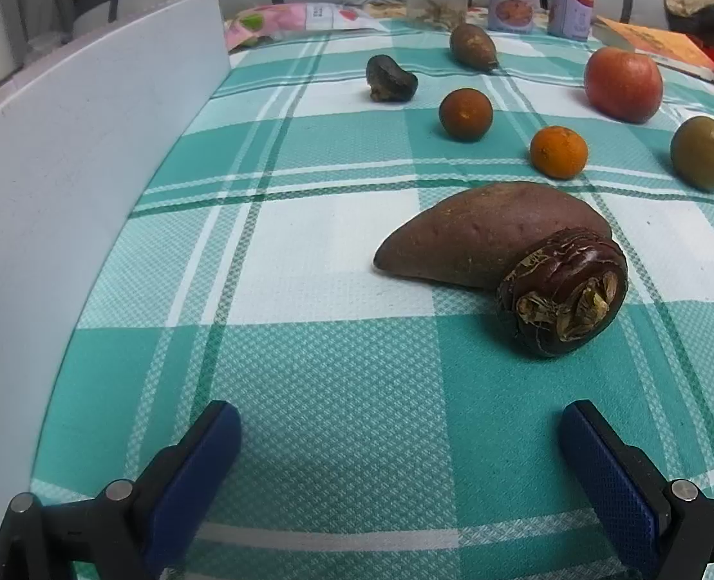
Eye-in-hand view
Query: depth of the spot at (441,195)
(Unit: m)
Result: 0.18 metres
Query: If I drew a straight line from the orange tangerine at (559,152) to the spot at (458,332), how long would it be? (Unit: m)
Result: 0.12 metres
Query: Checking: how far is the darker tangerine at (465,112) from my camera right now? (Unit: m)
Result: 0.20 metres
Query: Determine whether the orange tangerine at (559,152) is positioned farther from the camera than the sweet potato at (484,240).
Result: Yes
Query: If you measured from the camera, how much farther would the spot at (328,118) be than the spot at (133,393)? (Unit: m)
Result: 0.13 metres
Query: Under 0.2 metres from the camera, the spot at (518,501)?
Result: Yes
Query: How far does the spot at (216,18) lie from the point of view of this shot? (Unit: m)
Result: 0.31 metres
